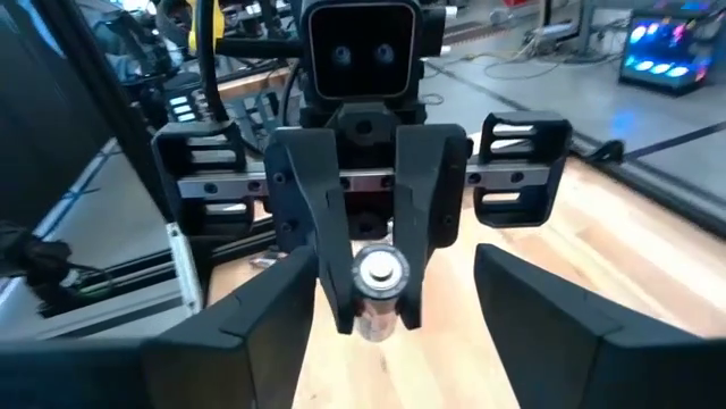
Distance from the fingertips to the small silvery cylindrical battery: 0.022 meters.
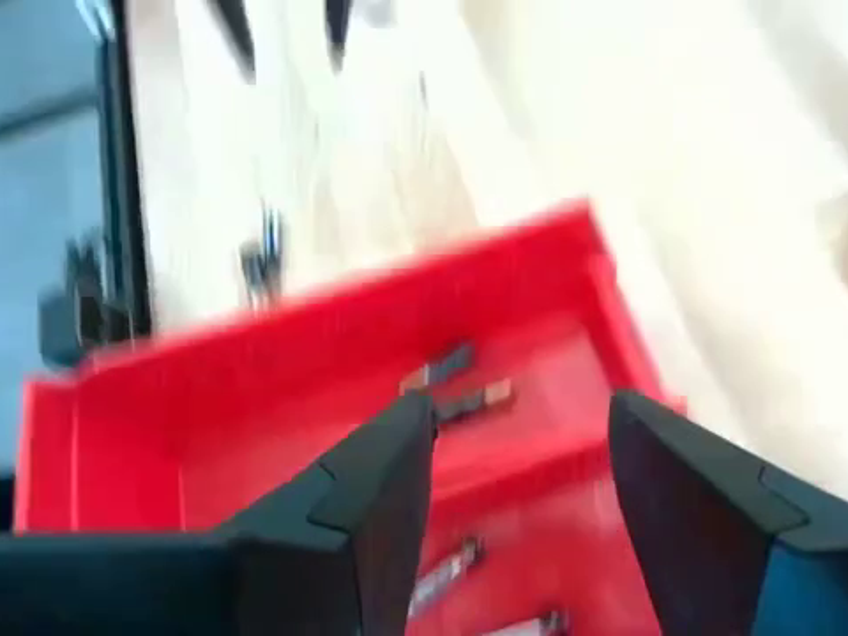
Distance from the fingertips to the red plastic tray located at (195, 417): 0.283 meters.
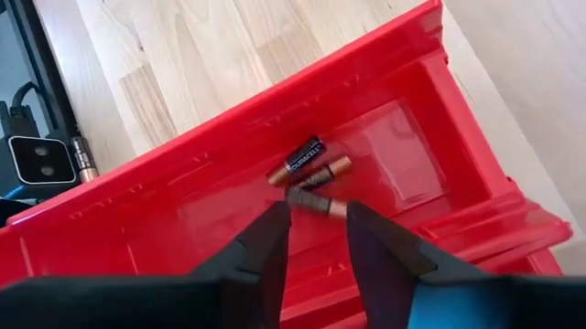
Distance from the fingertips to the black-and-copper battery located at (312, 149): 0.115 meters.
